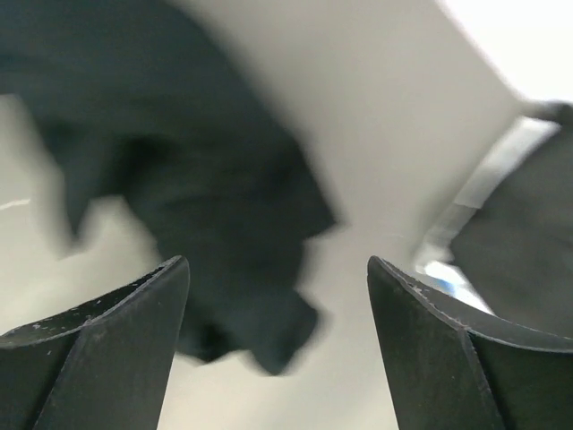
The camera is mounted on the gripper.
[request] quick check: the black cloth at x=257, y=203 left or right of the tool tip
Tell me briefly.
[reply] Left, that's it.
[request] Along the approach direction, how far must the gripper still advance to reach the black cloth at x=257, y=203? Answer in a sentence.
[reply] That'd be 12.1 cm.
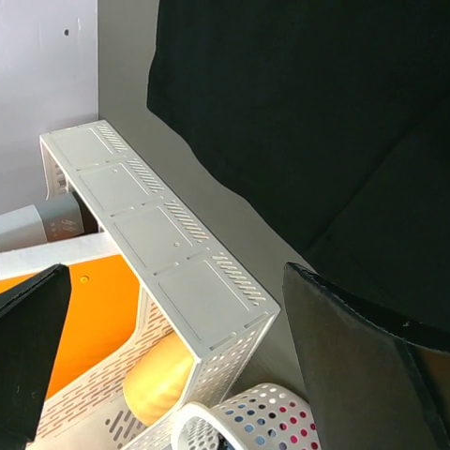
[request] quick check: the black cloth at x=322, y=108 left or right of the tool tip
Tell me briefly.
[reply] Right, that's it.
[request] Along the approach direction, how far must the gripper still advance to reach the black cloth at x=322, y=108? Answer in a sentence.
[reply] That'd be 11.0 cm.
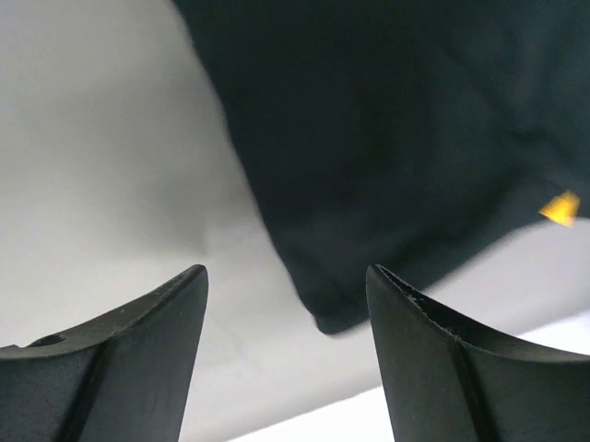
[request] quick check: the black cloth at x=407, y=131 left or right of the tool tip
Tell me briefly.
[reply] Right, that's it.
[request] Along the approach direction, how far must the gripper still advance to reach the yellow tag? Answer in a sentence.
[reply] That'd be 2.4 cm.
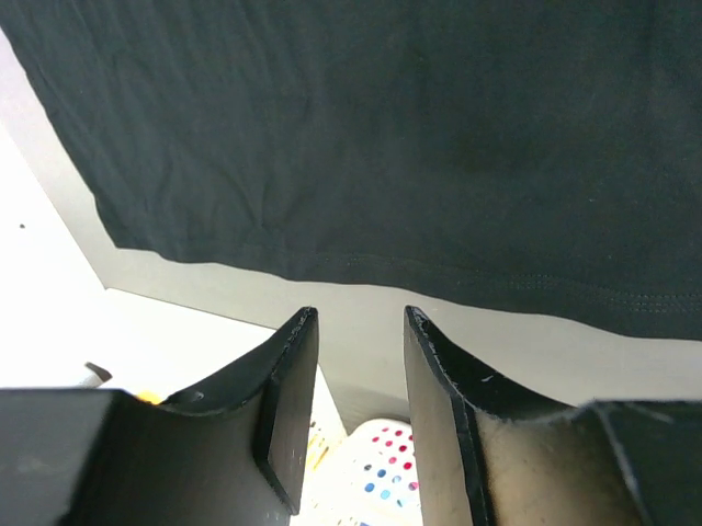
[request] quick check: the black cloth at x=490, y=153 left or right of the tool tip
Tell me briefly.
[reply] Right, that's it.
[request] Along the approach direction, how far must the gripper still advance to reach the black cloth? Answer in a sentence.
[reply] That'd be 6.3 cm.
